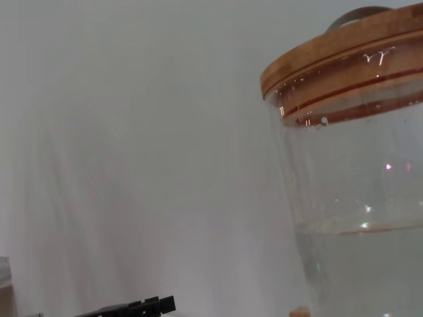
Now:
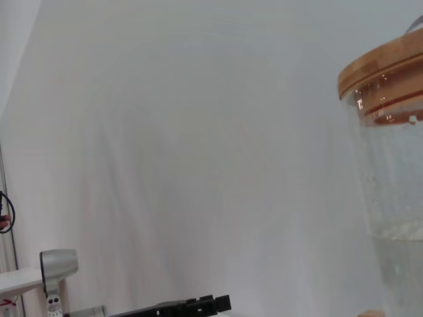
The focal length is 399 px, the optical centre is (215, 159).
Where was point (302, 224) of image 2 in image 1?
[234, 223]
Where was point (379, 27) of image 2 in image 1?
[303, 31]
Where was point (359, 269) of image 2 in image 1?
[287, 267]
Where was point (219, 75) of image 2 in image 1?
[154, 74]
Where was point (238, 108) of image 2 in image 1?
[173, 108]
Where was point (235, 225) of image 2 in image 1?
[171, 226]
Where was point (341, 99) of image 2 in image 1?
[264, 99]
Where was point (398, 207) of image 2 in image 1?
[316, 205]
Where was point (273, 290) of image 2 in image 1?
[208, 290]
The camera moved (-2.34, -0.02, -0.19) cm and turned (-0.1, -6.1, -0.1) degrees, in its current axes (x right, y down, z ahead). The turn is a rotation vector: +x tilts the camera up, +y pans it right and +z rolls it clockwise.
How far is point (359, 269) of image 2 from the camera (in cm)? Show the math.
In image 1: (287, 267)
Lens distortion: small
Corrected for the turn = (287, 267) rotated by (0.1, 6.1, 0.1) degrees = (332, 269)
Shift in x = 332 - 359 = -27 px
Pixels from centre = 332 - 215 = 117 px
Depth = (focal length * move right - pixels from centre * move ahead) / shift = (399 * (-2.34) - 117 * (-0.19)) / (-27) = (-933.66 - (-22.23)) / (-27) = -911.43 / (-27) = 33.8 cm
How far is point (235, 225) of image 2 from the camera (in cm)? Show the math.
In image 1: (171, 226)
Lens distortion: small
Corrected for the turn = (171, 226) rotated by (0.1, 6.1, 0.1) degrees = (214, 225)
Shift in x = 214 - 235 = -21 px
Pixels from centre = 214 - 215 = -1 px
Depth = (focal length * move right - pixels from centre * move ahead) / shift = (399 * (-2.34) - (-1) * (-0.19)) / (-21) = (-933.66 - 0.19) / (-21) = -933.85 / (-21) = 44.5 cm
